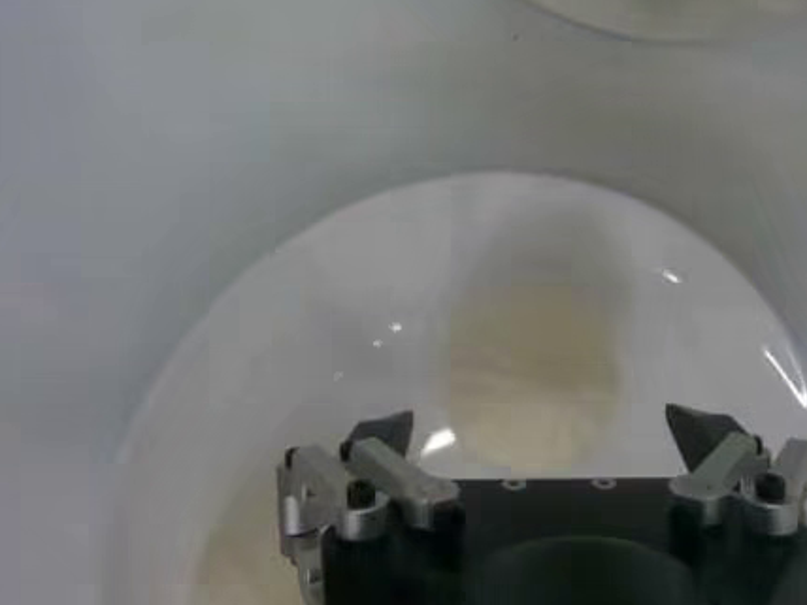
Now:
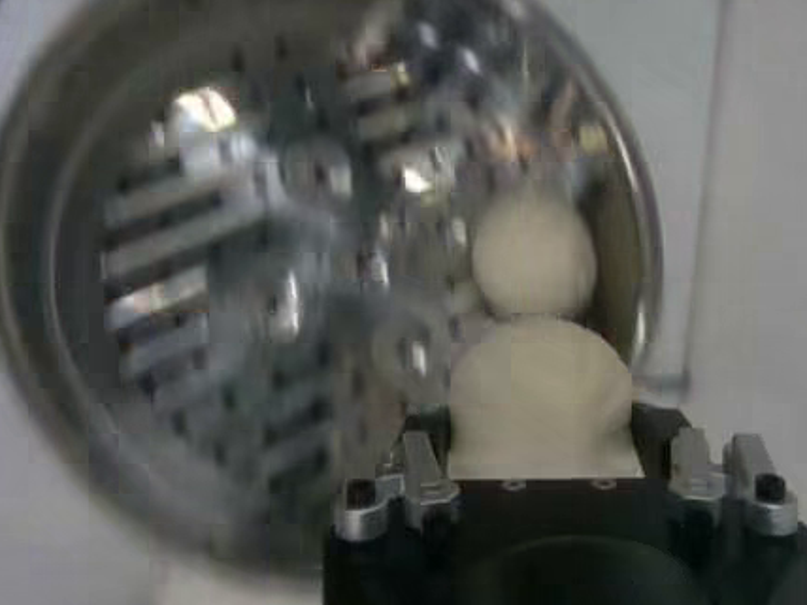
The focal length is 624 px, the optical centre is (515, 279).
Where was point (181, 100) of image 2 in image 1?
out of view
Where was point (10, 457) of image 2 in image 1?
out of view
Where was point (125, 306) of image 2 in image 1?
out of view
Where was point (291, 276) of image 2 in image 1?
out of view
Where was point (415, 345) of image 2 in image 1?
out of view
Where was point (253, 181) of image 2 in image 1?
out of view
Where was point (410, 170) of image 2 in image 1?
out of view
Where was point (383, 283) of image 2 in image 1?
out of view
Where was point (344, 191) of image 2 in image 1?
out of view
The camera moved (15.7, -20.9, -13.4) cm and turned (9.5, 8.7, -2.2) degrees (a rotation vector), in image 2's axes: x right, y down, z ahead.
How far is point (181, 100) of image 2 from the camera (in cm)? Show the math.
Match in image 1: out of view, so can't triangulate
Depth ≈ 31.6 cm
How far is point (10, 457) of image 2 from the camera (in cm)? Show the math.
Match in image 1: out of view, so can't triangulate
Depth ≈ 38.3 cm
